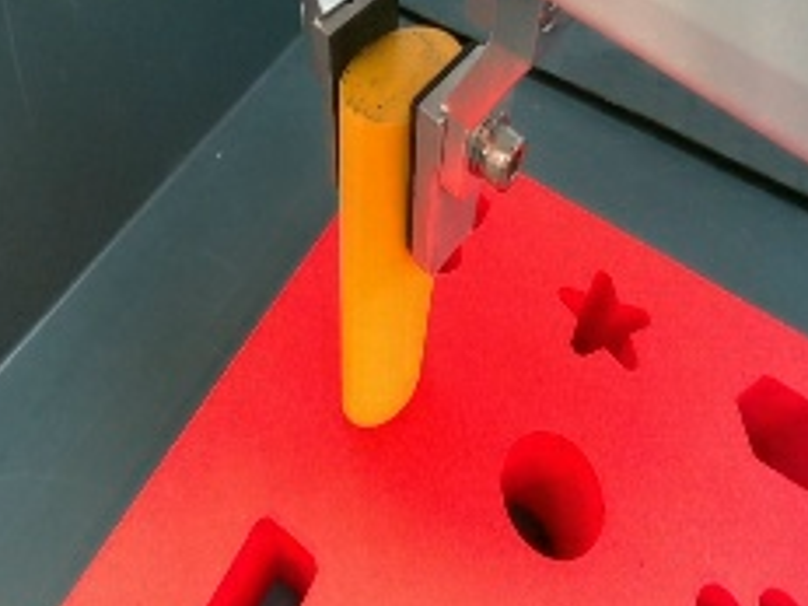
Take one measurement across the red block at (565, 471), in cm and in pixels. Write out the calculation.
Physical size ≈ 24.4 cm
Opposite edges: (159, 471), (792, 471)
Apparent size = 792 − 159 = 633 px
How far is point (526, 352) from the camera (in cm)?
21.2
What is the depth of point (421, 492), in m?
0.184
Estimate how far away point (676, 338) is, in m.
0.218
